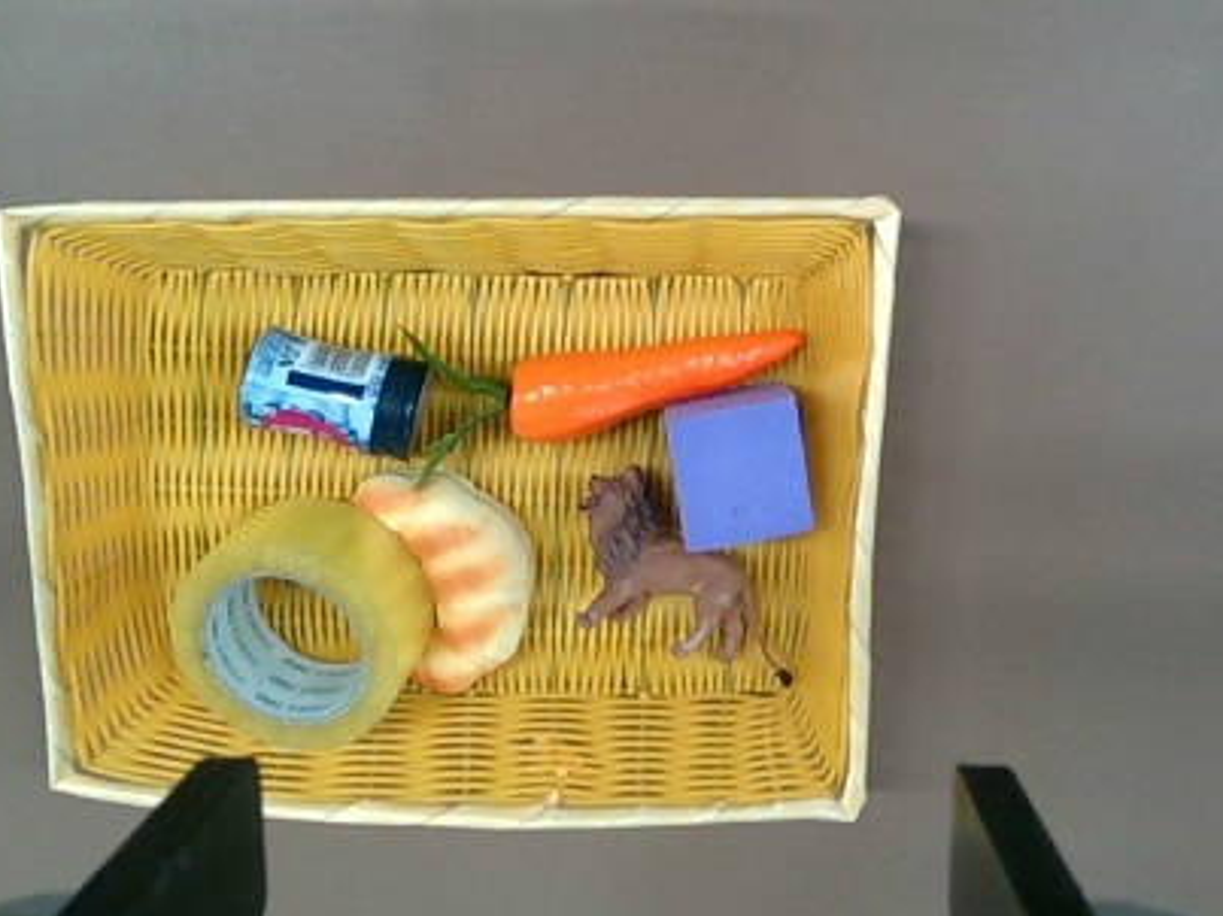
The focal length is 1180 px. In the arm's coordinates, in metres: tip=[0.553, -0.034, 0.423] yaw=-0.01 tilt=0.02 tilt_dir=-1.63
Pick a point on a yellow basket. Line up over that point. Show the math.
Yellow basket: pixel (450, 213)
Where the gripper would land: (666, 376)
Offset right in the picture ≈ -0.090 m
Offset up in the picture ≈ 0.078 m
Picture right, in the arm's axes = (cos(yaw), sin(yaw)) = (cos(-0.01), sin(-0.01)) = (1.000, -0.010)
Picture up, in the arm's axes = (-sin(yaw), cos(yaw)) = (0.010, 1.000)
Move = offset right × picture right + offset up × picture up = -0.090 × (1.000, -0.010) + 0.078 × (0.010, 1.000) = (-0.089, 0.079) m
New position = tip + move = (0.553, -0.034) + (-0.089, 0.079) = (0.464, 0.045) m
Length of the move = √((-0.089)² + 0.079²) = 0.119 m
Lined up already (within 0.02 m)? 0.119 ≥ 0.02, so no
